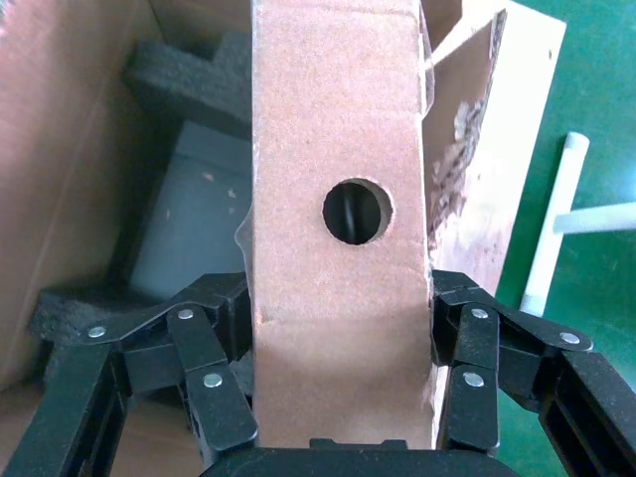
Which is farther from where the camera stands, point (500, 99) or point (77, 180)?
point (500, 99)

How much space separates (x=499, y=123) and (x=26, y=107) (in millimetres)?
1183

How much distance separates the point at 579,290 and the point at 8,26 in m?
1.47

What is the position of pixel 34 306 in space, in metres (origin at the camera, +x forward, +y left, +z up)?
(0.383, 0.255, -0.061)

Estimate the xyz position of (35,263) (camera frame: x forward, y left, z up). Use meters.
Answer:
(0.366, 0.243, -0.022)

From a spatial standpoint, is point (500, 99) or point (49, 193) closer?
point (49, 193)

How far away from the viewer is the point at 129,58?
0.42 m

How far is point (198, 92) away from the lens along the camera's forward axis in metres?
0.42

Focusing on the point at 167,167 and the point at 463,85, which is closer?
the point at 463,85

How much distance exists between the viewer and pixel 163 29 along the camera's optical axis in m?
0.47

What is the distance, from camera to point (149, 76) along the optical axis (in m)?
0.41

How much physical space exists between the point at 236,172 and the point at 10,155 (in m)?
0.24

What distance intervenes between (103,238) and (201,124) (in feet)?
0.55

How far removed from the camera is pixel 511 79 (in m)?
1.22

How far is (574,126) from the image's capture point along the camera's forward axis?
49.32 inches

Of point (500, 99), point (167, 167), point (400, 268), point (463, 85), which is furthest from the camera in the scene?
point (500, 99)

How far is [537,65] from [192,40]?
1091 mm

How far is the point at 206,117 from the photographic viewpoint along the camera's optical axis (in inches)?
18.12

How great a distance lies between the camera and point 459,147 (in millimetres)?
301

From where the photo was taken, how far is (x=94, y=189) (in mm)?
431

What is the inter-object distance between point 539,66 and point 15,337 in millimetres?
1357

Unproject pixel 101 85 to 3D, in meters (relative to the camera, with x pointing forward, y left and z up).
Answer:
(0.390, 0.196, 0.138)

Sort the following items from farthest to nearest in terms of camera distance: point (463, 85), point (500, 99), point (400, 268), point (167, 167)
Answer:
1. point (500, 99)
2. point (167, 167)
3. point (463, 85)
4. point (400, 268)
